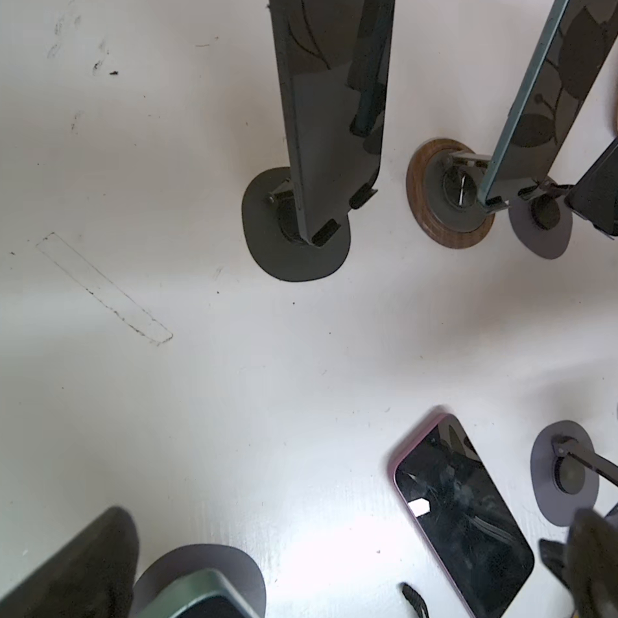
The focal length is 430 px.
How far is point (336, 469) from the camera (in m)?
0.301
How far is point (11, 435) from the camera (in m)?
0.233
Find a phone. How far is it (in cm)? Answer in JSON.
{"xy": [443, 480], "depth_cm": 32.5}
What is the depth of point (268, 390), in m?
0.291
